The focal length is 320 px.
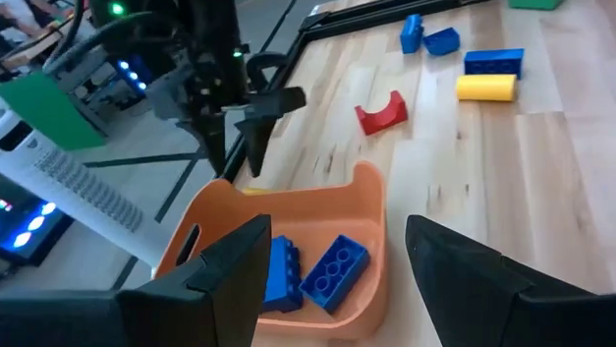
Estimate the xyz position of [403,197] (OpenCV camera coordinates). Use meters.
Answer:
(0.103, 0.025, 0.342)

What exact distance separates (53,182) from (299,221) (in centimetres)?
113.3

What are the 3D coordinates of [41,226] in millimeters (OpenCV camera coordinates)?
(-1888, 376, 2254)

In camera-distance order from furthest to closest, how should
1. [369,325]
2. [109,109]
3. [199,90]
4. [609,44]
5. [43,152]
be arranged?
[109,109], [43,152], [609,44], [199,90], [369,325]

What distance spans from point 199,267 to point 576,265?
0.959 feet

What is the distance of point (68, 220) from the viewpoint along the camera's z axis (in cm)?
232.7

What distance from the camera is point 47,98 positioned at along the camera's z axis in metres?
2.65

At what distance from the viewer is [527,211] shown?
0.28m

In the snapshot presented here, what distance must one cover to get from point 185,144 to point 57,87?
49.16 inches

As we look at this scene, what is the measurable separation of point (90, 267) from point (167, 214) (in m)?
0.56

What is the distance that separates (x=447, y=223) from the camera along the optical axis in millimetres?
303

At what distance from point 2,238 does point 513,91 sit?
2.96m

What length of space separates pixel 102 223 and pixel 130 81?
8.028ft

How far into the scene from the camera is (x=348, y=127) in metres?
0.45

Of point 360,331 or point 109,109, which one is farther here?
point 109,109

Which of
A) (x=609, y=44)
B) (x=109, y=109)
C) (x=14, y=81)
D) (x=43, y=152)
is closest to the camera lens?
(x=609, y=44)

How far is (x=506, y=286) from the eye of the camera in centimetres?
6.0

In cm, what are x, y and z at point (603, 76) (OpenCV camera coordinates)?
(32.7, -10.8, 34.4)

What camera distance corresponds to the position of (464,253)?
0.246 feet

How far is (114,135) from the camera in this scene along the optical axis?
3041 millimetres

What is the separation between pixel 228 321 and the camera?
0.07 metres

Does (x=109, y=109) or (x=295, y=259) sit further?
(x=109, y=109)

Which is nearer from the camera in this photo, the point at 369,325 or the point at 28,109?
the point at 369,325
